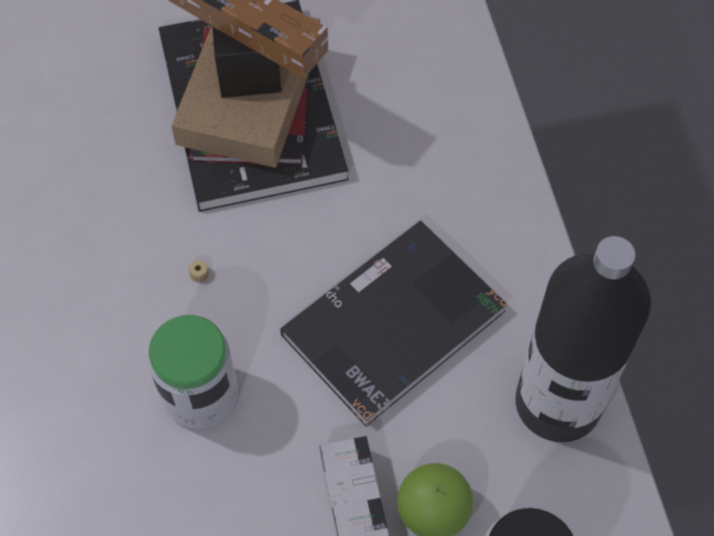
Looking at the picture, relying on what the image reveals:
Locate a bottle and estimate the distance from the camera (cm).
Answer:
(581,341), 102.3 cm

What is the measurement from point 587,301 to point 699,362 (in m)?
1.149

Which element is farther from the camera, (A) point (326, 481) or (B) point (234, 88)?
(B) point (234, 88)

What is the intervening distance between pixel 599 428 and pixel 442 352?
173 millimetres

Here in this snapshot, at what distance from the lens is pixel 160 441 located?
122.7 centimetres

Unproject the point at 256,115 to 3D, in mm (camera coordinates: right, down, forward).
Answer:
(-108, -164, 1328)

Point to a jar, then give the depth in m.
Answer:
(193,371), 1.140 m

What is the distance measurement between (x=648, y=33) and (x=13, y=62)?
1378mm

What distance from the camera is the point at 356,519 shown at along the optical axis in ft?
3.773

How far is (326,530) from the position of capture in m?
1.185

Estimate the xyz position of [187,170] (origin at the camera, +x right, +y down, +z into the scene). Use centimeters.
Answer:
(-18.8, -10.8, 137.6)

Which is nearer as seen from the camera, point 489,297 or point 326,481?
point 326,481

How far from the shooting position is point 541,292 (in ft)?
4.282

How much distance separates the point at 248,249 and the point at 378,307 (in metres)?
0.161

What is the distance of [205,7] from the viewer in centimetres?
126.8

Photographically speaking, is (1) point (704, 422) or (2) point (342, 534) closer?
(2) point (342, 534)

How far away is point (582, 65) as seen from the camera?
2.368m

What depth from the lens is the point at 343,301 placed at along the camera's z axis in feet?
4.200

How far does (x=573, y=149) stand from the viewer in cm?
227.7
